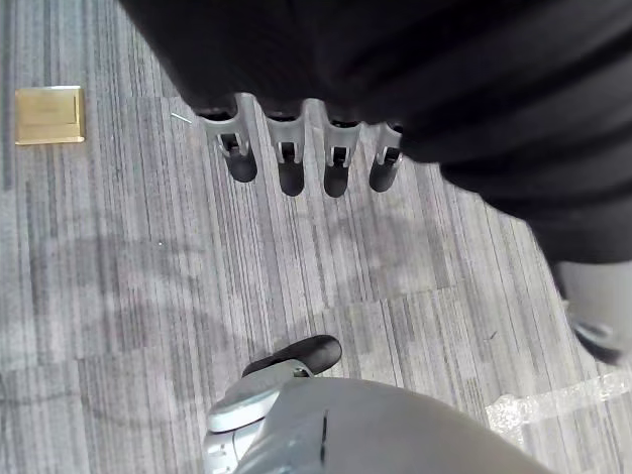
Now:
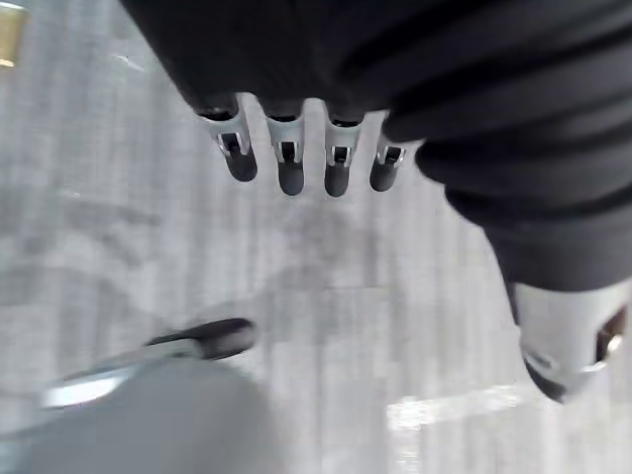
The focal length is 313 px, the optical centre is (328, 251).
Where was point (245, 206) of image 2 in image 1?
[306, 227]
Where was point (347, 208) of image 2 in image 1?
[405, 211]
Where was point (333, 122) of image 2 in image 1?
on the gripper
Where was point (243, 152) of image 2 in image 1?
on the gripper
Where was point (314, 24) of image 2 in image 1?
on the gripper
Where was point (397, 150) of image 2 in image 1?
on the gripper
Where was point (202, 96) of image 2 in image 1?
on the gripper
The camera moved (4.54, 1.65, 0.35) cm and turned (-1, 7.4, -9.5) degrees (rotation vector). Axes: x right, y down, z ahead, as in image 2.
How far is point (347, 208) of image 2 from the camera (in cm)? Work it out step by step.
Match in image 1: (405, 211)
Lens distortion: small
Without the rotation = (405, 211) rotated by (1, -7.4, 9.5) degrees = (369, 216)
Parallax in x = 369 - 347 = 22 px
Pixels from centre = 369 - 328 = 41 px
Depth = (focal length * move right - pixels from centre * move ahead) / parallax = (313 * 4.54 - 41 * 0.35) / 22 = (1421.02 - 14.35) / 22 = 1406.67 / 22 = 63.9 cm
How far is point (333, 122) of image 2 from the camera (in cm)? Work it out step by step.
Match in image 1: it moves with the camera, so can't triangulate
Depth ~ 15.4 cm
